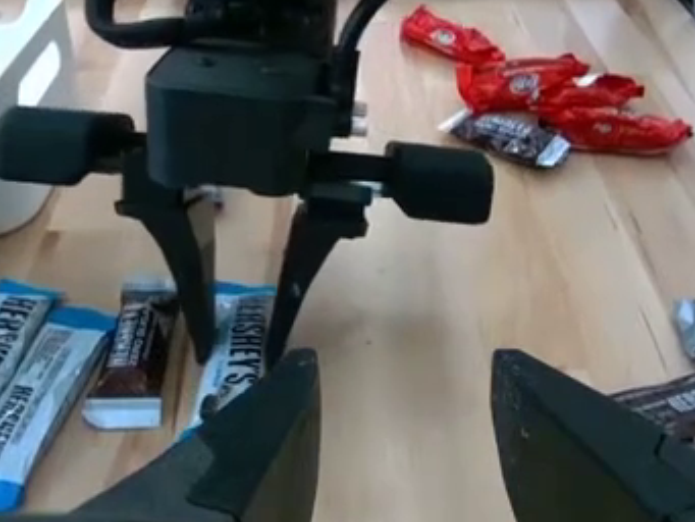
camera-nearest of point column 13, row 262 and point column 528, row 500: point column 528, row 500
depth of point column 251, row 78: 21 centimeters
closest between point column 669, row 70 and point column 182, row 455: point column 182, row 455
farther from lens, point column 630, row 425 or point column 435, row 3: point column 435, row 3
